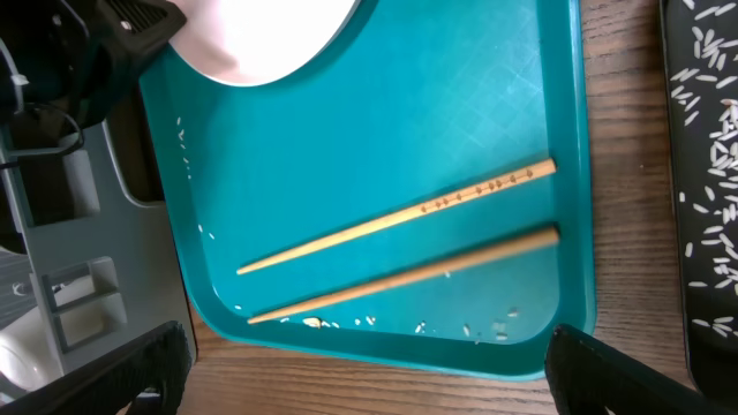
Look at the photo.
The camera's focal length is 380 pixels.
In the end effector frame, the vertical misalignment between the approach axis and the teal tray seen at 436,102 is 0.038 m up.
The side-to-side move that centers the gripper on the teal tray seen at 436,102 is 0.038 m to the right.
Along the gripper's pointing direction, the teal tray seen at 436,102 lies ahead of the fingertips by 0.141 m.
